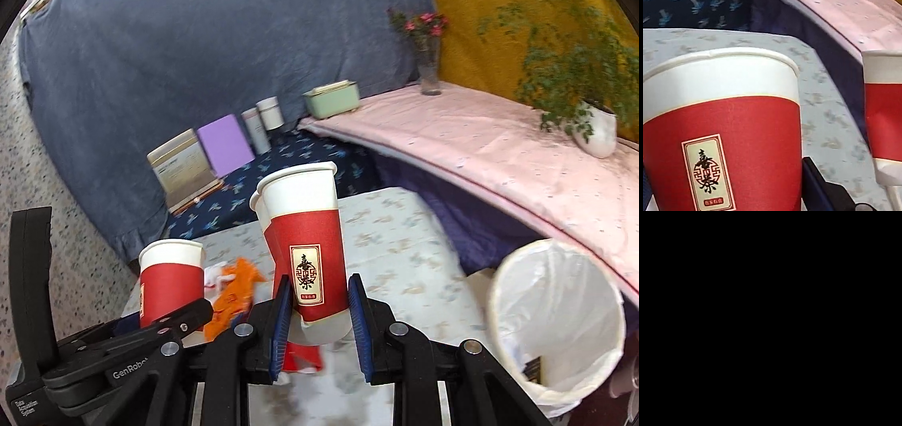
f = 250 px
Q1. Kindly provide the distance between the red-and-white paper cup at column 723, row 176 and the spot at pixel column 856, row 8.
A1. 74.2 cm

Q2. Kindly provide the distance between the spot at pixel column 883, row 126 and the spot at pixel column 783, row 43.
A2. 37.2 cm

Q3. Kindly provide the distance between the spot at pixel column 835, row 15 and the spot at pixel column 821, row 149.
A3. 35.4 cm

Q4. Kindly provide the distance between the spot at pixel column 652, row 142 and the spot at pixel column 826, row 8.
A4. 57.1 cm

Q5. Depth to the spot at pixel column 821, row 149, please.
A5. 34.8 cm

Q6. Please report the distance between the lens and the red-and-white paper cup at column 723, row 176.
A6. 8.2 cm

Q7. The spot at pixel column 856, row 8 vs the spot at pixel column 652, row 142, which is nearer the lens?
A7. the spot at pixel column 652, row 142

